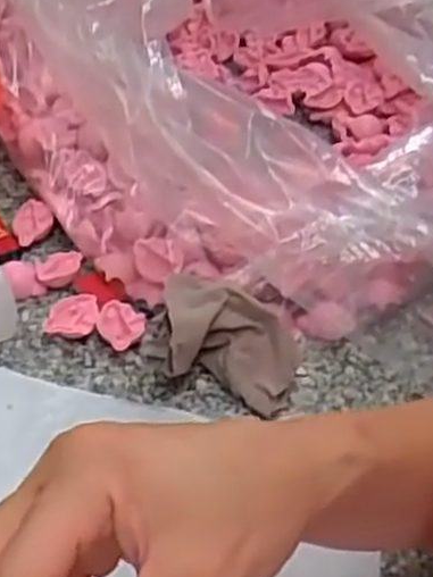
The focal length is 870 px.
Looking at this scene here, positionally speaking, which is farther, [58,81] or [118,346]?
[58,81]

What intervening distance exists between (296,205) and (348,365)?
0.10m

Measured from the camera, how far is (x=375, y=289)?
0.56 m

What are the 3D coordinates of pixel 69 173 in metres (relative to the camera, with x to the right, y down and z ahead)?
(-0.099, -0.078, 0.582)

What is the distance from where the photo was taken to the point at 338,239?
1.675 feet

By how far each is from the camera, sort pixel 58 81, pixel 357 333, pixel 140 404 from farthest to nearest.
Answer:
pixel 58 81
pixel 357 333
pixel 140 404

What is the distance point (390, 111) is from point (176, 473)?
0.52 meters

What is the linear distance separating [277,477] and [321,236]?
0.27m

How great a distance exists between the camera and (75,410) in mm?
485

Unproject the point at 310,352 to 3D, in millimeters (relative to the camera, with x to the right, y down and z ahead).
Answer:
(58, 40, 541)

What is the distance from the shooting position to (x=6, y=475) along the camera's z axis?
0.45 meters

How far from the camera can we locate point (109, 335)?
0.52 m

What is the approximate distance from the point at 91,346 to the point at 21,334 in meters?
0.04

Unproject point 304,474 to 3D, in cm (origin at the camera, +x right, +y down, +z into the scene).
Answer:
(2.6, 5.7, 26.5)

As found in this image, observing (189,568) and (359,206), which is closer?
(189,568)

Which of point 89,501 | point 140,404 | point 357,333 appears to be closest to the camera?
point 89,501

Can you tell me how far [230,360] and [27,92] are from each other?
0.27 metres

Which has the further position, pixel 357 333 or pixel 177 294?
pixel 357 333

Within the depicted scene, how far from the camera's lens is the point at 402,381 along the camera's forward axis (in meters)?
0.53

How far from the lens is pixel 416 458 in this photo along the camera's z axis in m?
0.31

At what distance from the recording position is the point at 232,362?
1.647ft

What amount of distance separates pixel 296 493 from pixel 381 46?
1.806 ft

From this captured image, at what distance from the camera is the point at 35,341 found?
526 millimetres
